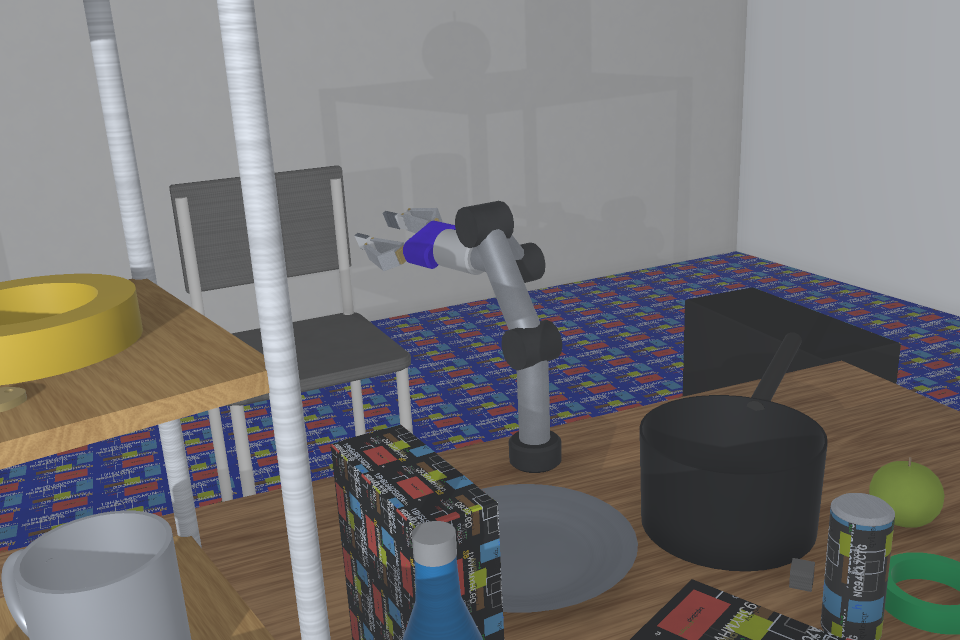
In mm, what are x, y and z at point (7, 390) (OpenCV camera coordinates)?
(-217, 32, 413)

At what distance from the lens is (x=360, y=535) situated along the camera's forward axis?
2.520ft

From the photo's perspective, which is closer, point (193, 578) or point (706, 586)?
point (193, 578)

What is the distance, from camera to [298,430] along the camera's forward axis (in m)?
0.440

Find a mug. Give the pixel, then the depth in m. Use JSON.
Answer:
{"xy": [96, 562], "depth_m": 0.523}

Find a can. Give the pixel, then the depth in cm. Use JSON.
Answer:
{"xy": [857, 566], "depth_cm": 79.4}

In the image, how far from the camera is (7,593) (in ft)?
1.697

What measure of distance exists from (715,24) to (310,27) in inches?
75.42

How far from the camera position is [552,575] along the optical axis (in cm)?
94.5

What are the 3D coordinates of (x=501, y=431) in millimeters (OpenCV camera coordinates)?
(65, 337, 2727)

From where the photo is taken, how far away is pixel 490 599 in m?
0.702

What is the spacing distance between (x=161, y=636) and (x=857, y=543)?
23.13 inches

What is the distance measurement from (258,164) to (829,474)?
3.088ft

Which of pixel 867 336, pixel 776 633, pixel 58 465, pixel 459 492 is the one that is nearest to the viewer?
pixel 459 492

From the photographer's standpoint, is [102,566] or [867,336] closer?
[102,566]

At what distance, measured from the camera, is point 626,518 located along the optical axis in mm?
1052

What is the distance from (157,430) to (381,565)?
2.322 meters

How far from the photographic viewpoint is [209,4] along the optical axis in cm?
319.1

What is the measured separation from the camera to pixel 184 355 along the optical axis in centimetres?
45.6
